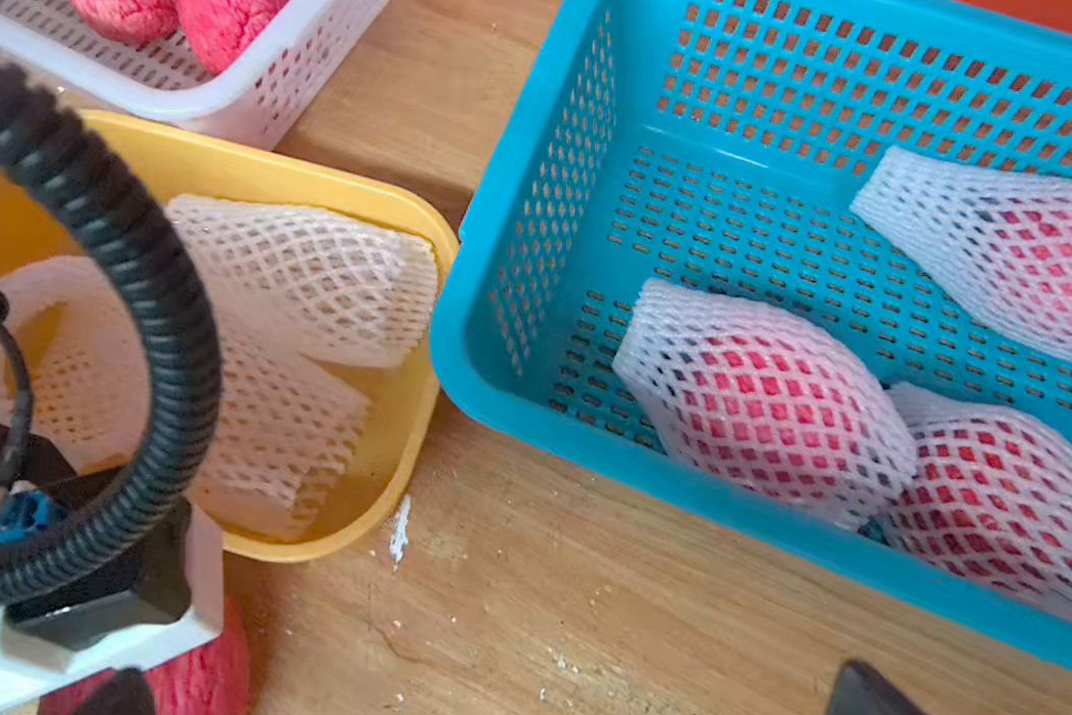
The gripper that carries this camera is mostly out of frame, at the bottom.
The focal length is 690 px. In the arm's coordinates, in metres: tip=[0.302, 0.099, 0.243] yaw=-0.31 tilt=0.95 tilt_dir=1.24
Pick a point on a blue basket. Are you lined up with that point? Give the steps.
Blue basket: at (730, 78)
Spot straight below the gripper: (481, 701)
Error right in the picture ≈ 0.134 m
Error up in the picture ≈ 0.287 m
Picture right, in the arm's axes = (cos(yaw), sin(yaw)) = (cos(-0.31), sin(-0.31)) = (0.952, -0.305)
Picture up, in the arm's axes = (-sin(yaw), cos(yaw)) = (0.305, 0.952)
Move = error right × picture right + error up × picture up = 0.134 × (0.952, -0.305) + 0.287 × (0.305, 0.952) = (0.215, 0.232) m
Goal = tip + move = (0.302, 0.099) + (0.215, 0.232) = (0.517, 0.331) m
Distance to move = √(0.215² + 0.232²) = 0.316 m
Lined up (within 0.02 m)? 0.316 ≥ 0.02, so no
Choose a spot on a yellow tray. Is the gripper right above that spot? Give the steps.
Yellow tray: at (272, 181)
Spot straight below the gripper: (481, 701)
Error right in the picture ≈ -0.104 m
Error up in the picture ≈ 0.204 m
Picture right, in the arm's axes = (cos(yaw), sin(yaw)) = (cos(-0.31), sin(-0.31)) = (0.952, -0.305)
Picture up, in the arm's axes = (-sin(yaw), cos(yaw)) = (0.305, 0.952)
Move = error right × picture right + error up × picture up = -0.104 × (0.952, -0.305) + 0.204 × (0.305, 0.952) = (-0.037, 0.226) m
Goal = tip + move = (0.302, 0.099) + (-0.037, 0.226) = (0.265, 0.325) m
Distance to move = √((-0.037)² + 0.226²) = 0.229 m
Lined up (within 0.02 m)? 0.229 ≥ 0.02, so no
